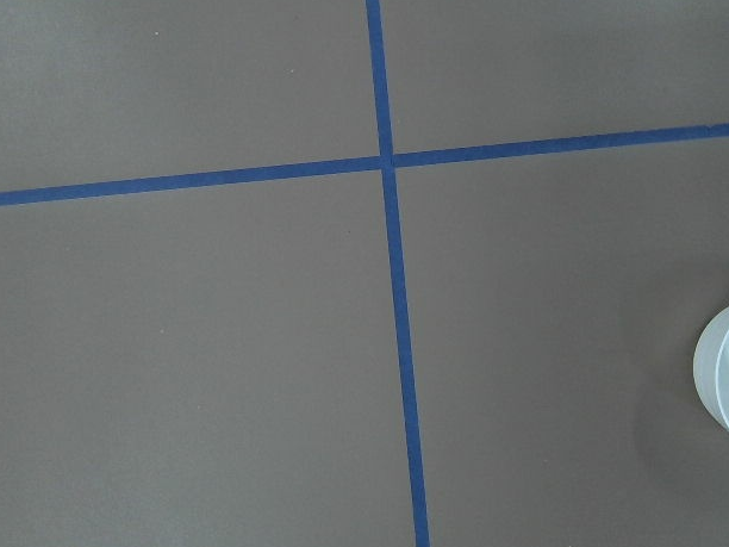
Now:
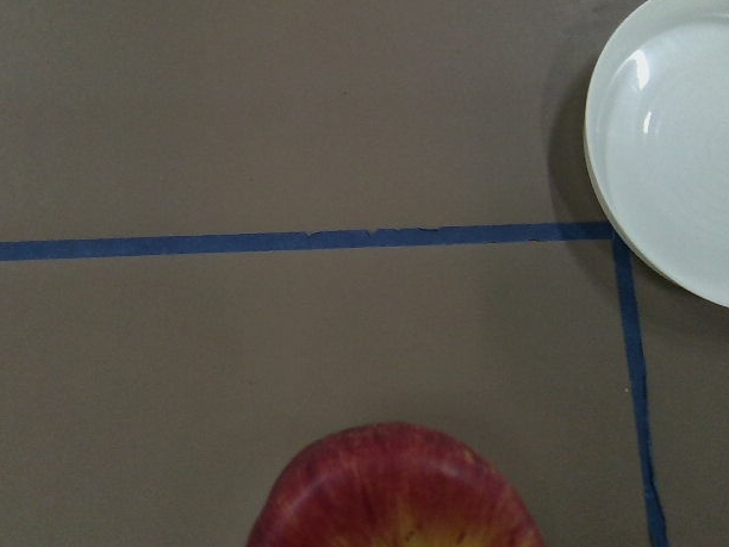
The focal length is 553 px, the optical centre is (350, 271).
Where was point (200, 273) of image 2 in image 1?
[635, 159]
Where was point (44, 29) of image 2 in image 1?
out of view
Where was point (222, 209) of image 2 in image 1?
[646, 111]
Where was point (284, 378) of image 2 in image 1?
[700, 229]
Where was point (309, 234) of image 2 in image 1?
[711, 125]
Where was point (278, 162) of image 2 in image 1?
[684, 73]
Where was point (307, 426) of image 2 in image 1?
[720, 261]
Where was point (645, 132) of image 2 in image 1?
out of view
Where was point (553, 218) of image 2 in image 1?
out of view
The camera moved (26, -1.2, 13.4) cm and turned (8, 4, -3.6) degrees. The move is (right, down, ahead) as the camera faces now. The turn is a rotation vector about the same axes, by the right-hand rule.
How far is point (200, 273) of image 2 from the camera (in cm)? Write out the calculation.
Match in image 1: (635, 159)
Lens distortion: small
Corrected for the turn = (635, 159) rotated by (-8, -4, 3.6) degrees = (587, 256)
Disparity in x = 587 - 200 = 387 px
Pixels from centre = 587 - 350 = 237 px
Depth = (focal length · move right - pixels from centre · move ahead) / disparity = (553 · 26 - 237 · 13.4) / 387 = (14378 - 3175.8) / 387 = 11202.2 / 387 = 28.9 cm
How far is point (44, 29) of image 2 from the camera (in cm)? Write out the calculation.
Match in image 1: out of view, so can't triangulate
Estimated depth ≈ 30.2 cm
